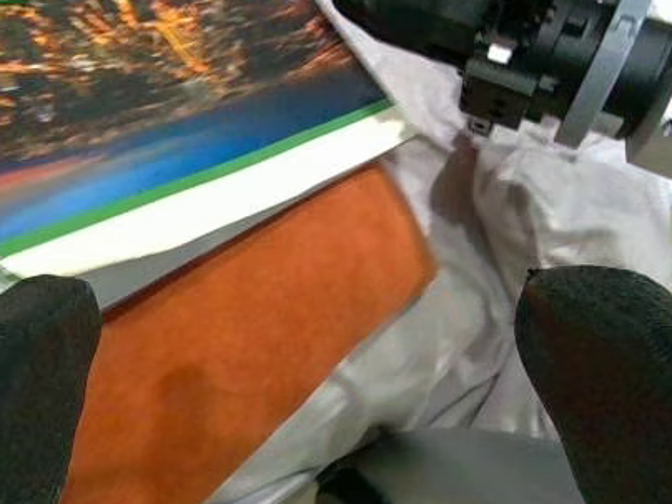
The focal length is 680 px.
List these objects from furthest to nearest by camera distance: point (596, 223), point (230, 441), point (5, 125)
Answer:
point (596, 223)
point (230, 441)
point (5, 125)

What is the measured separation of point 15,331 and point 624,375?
0.069m

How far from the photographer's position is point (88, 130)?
0.202 m

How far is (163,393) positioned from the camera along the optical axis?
219 mm

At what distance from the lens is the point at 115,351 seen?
210 millimetres

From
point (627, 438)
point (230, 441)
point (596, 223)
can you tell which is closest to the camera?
point (627, 438)

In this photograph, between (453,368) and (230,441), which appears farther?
(453,368)

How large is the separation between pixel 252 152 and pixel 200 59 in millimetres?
40

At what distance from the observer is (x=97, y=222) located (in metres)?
0.193

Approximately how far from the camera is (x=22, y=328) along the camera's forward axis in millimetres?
75

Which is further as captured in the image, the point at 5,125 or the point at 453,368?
the point at 453,368

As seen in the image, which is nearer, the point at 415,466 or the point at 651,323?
the point at 651,323

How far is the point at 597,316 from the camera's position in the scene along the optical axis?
8.7 centimetres

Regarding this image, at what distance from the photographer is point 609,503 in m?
0.083

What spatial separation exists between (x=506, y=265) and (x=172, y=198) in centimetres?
28.0

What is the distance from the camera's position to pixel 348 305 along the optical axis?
287 mm

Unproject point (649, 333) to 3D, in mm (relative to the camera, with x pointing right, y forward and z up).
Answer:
(35, 79, -9)

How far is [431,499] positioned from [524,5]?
297 millimetres

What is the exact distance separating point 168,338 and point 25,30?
0.354 ft

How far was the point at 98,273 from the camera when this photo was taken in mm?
190

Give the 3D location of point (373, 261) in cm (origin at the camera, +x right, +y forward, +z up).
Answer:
(1.6, 30.1, -0.4)

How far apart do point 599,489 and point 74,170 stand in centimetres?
16.2

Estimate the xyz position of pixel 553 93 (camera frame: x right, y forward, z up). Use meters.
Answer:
(0.081, 0.264, 0.060)
